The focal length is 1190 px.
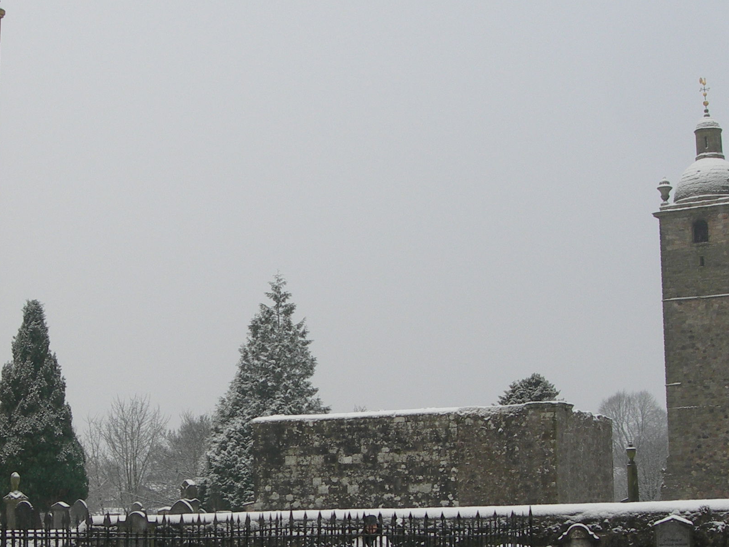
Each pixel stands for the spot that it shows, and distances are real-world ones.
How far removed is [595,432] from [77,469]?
17.9 metres

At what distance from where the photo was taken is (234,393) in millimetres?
50340

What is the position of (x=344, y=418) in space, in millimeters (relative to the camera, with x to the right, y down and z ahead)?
(-530, 3824, 31530)

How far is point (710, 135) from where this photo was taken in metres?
49.3

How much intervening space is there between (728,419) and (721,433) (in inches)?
21.6

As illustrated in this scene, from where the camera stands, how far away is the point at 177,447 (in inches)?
2994

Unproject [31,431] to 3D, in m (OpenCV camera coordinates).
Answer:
(-11.19, 5.30, 39.23)

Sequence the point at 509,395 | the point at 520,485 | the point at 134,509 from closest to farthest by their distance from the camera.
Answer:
the point at 134,509 → the point at 520,485 → the point at 509,395

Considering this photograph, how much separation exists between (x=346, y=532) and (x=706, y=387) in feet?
121

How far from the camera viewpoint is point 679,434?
44897 mm

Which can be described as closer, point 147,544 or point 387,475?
point 147,544

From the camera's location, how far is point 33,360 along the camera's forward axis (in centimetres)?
4048

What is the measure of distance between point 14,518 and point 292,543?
822 cm

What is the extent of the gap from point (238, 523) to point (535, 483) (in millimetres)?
17857

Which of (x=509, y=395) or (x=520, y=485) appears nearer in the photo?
(x=520, y=485)

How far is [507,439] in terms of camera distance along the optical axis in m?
29.7

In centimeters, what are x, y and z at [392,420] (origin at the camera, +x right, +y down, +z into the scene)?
(71, 382, 3102)

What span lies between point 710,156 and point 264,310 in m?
19.8

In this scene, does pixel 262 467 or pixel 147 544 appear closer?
pixel 147 544

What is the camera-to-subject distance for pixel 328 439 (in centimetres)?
3136

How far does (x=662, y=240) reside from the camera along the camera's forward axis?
155ft

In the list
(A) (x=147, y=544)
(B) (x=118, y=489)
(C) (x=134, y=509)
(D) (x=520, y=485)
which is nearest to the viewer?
(A) (x=147, y=544)

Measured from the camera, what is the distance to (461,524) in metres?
11.7
